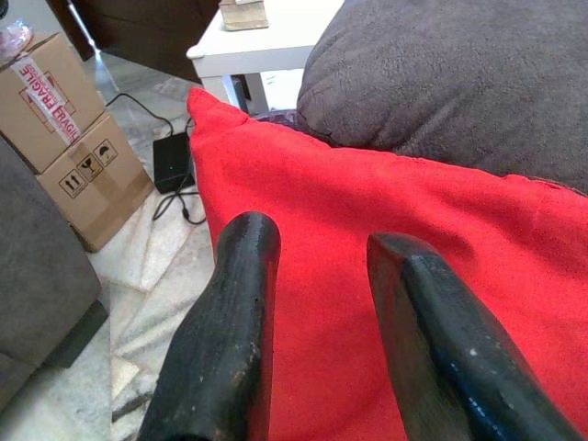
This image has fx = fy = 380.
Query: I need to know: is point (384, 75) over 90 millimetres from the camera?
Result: yes
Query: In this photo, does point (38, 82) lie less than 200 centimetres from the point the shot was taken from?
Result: yes
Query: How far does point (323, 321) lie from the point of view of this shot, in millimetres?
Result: approximately 228 millimetres
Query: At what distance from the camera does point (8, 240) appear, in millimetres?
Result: approximately 527 millimetres
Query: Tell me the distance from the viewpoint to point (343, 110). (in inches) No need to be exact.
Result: approximately 9 inches
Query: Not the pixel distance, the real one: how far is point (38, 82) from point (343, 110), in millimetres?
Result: approximately 719 millimetres
